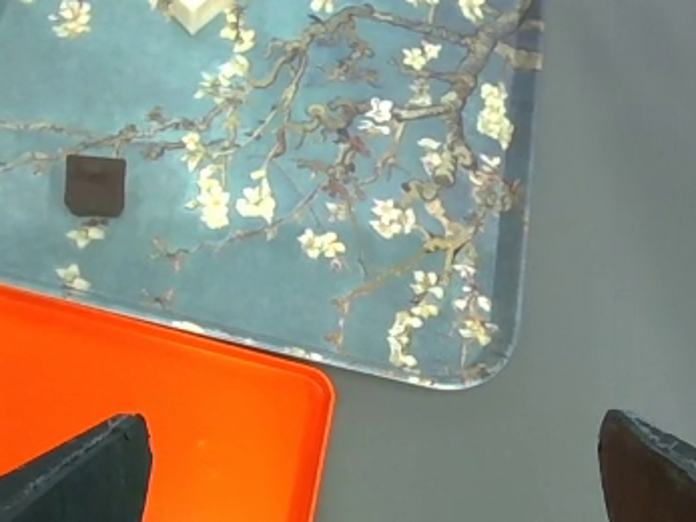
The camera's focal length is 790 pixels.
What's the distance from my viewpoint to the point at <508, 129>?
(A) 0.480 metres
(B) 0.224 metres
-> (A) 0.480 metres
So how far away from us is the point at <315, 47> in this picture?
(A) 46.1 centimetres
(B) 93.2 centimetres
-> (A) 46.1 centimetres
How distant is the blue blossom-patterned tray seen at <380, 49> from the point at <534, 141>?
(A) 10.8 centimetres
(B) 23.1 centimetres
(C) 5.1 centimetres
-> (A) 10.8 centimetres
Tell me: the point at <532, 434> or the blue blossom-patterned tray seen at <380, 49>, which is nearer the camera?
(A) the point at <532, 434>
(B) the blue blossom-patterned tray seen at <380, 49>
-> (A) the point at <532, 434>
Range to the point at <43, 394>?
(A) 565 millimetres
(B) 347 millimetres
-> (B) 347 millimetres
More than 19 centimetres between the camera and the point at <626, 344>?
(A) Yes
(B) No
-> (A) Yes
